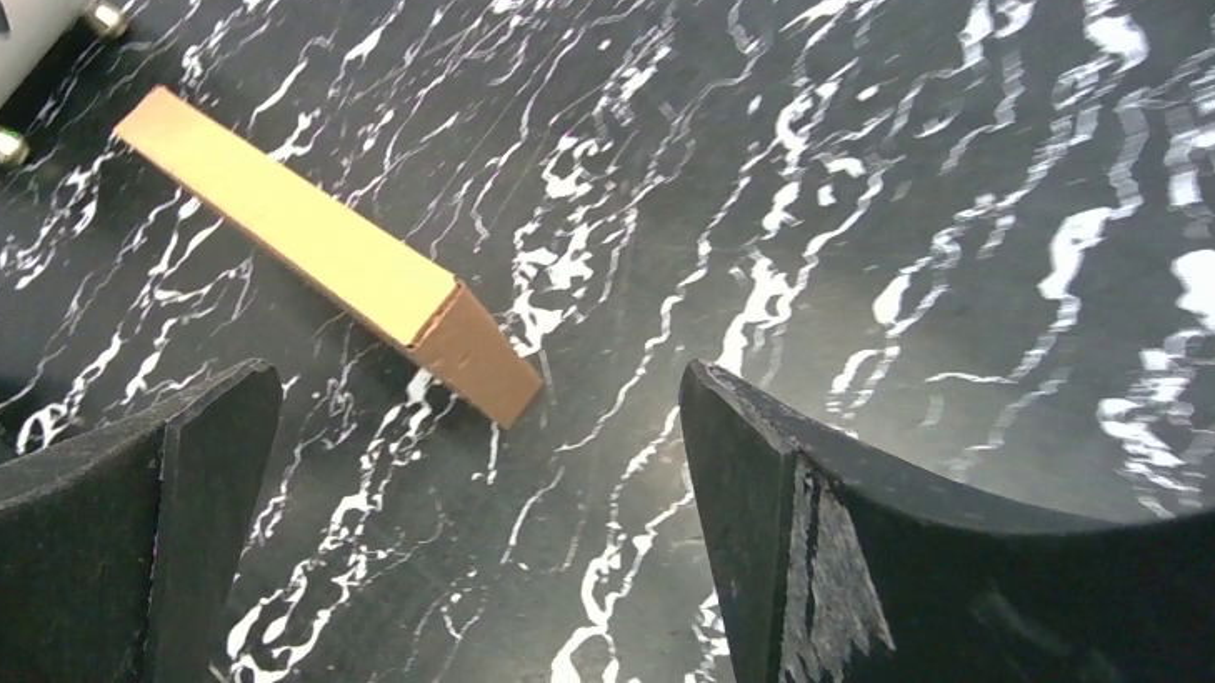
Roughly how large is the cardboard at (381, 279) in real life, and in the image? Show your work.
True span ≈ 23.4 cm
Opposite edges: (141, 101), (535, 393)
Span in pixels = sqrt((535 - 141)^2 + (393 - 101)^2) = 490 px
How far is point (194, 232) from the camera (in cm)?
47.6
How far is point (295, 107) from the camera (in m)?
0.50
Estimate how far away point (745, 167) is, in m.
0.39
